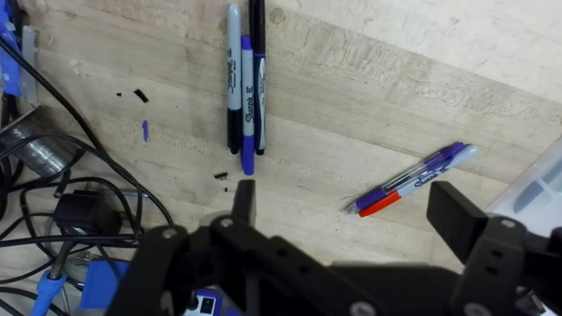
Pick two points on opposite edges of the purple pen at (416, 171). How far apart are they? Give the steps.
Physical span ≈ 14.0 cm
Edges: (346, 213), (464, 144)
Span in the image = √((464 - 346)² + (213 - 144)²) = 137 px
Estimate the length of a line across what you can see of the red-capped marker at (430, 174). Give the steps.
Physical span ≈ 13.3 cm
Edges: (361, 216), (475, 147)
Span in the image = √((475 - 361)² + (216 - 147)²) = 133 px
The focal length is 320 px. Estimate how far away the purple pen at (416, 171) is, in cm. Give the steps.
Distance = focal length · physical span / span in the image = 320 · 14.0 / 137 = 32.7 cm
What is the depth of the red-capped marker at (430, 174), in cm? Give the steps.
Distance = focal length · physical span / span in the image = 320 · 13.3 / 133 = 32.0 cm
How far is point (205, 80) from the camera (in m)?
0.284
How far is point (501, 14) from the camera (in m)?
0.250
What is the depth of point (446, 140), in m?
0.316
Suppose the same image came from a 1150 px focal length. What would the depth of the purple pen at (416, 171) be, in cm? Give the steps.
Distance = focal length · physical span / span in the image = 1150 · 14.0 / 137 = 117.5 cm
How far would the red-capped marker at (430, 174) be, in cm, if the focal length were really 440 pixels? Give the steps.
Distance = focal length · physical span / span in the image = 440 · 13.3 / 133 = 44.0 cm
